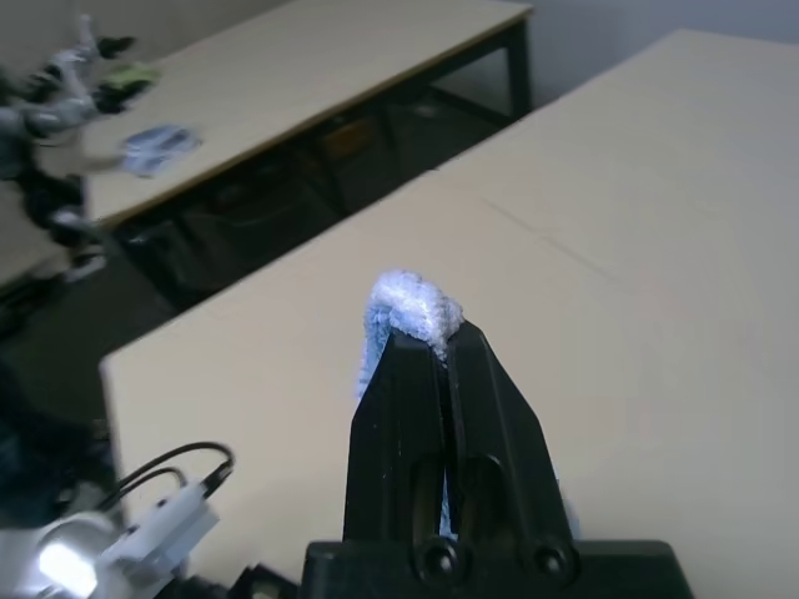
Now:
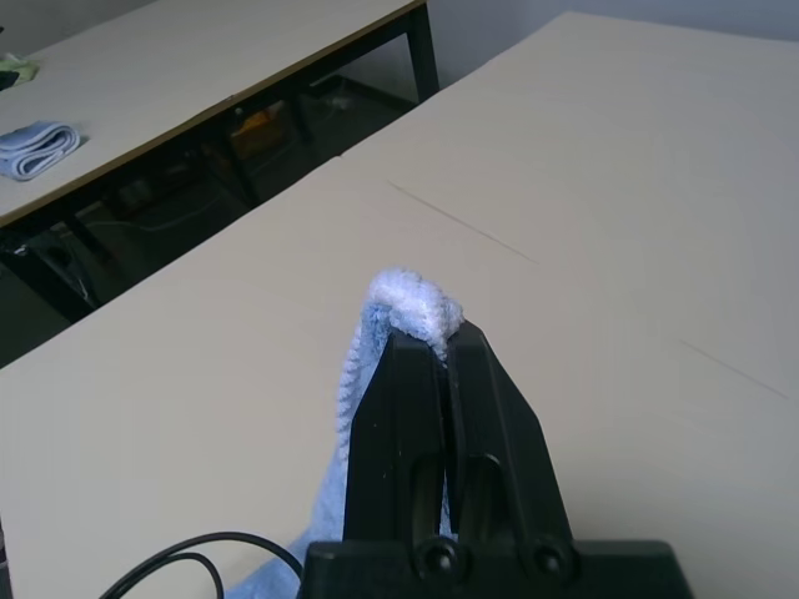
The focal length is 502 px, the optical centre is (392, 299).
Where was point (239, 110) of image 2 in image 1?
[339, 119]
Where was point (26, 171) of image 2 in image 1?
[149, 169]
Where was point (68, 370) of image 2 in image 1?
[184, 354]
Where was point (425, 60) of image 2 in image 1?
[521, 74]
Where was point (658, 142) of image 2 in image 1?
[777, 174]
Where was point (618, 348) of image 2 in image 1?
[721, 386]
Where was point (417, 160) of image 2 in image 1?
[515, 179]
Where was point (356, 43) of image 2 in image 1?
[455, 57]
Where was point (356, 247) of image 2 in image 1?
[452, 261]
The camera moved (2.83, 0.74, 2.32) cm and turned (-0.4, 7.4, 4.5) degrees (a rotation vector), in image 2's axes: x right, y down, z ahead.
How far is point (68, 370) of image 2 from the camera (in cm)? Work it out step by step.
In image 1: (184, 354)
Lens distortion: small
Without the rotation = (184, 354) rotated by (0.4, -7.4, -4.5) degrees = (109, 374)
Shift in x = 109 - 68 = 41 px
Pixels from centre = 109 - 392 = -283 px
Depth = (focal length * move right - pixels from centre * move ahead) / shift = (502 * 2.83 - (-283) * 2.32) / 41 = (1420.66 - (-656.56)) / 41 = 2077.22 / 41 = 50.7 cm
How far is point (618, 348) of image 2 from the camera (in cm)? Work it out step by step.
In image 1: (721, 386)
Lens distortion: small
Without the rotation = (721, 386) rotated by (0.4, -7.4, -4.5) degrees = (640, 355)
Shift in x = 640 - 618 = 22 px
Pixels from centre = 640 - 392 = 248 px
Depth = (focal length * move right - pixels from centre * move ahead) / shift = (502 * 2.83 - 248 * 2.32) / 22 = (1420.66 - 575.36) / 22 = 845.3 / 22 = 38.4 cm
